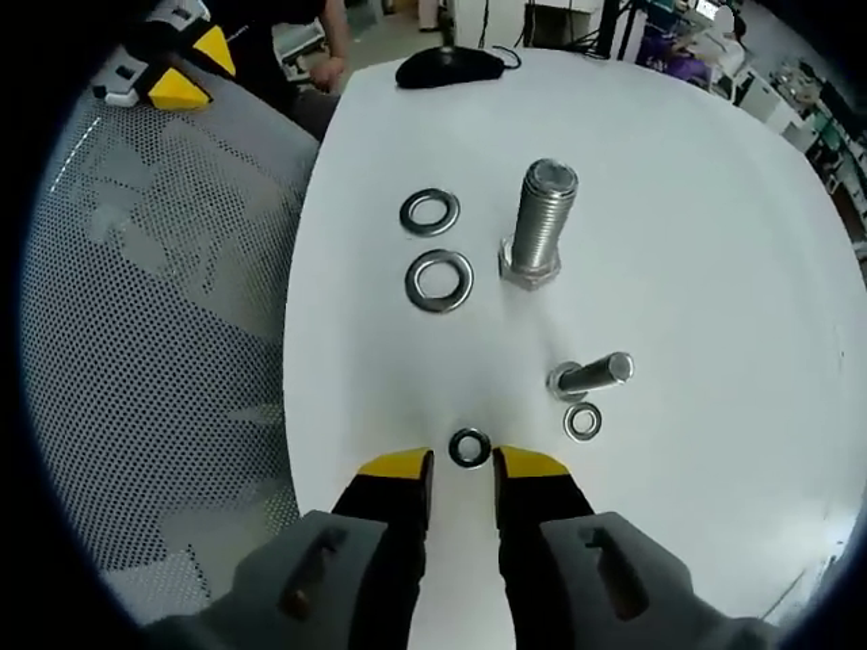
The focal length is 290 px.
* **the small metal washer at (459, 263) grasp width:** 1.4 inches
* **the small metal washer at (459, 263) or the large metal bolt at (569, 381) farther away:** The small metal washer
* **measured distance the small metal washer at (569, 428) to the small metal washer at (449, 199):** 5.7 inches
